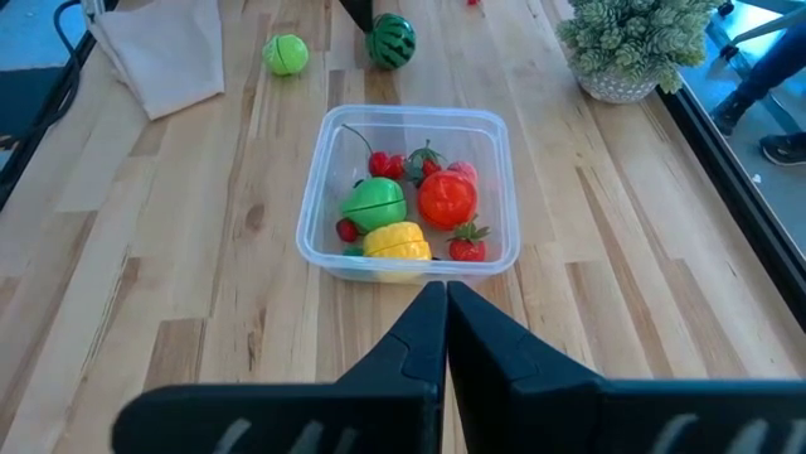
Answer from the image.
What's the minimum gripper opening that fits around the red tomato at (446, 194) (inches)? Approximately 2.1 inches.
Which of the bushy potted plant and the small watermelon is at the greater distance from the camera? The small watermelon.
Give the 3D distance separating the bushy potted plant at (631, 38) and the small watermelon at (391, 38). (in inches) 10.0 inches
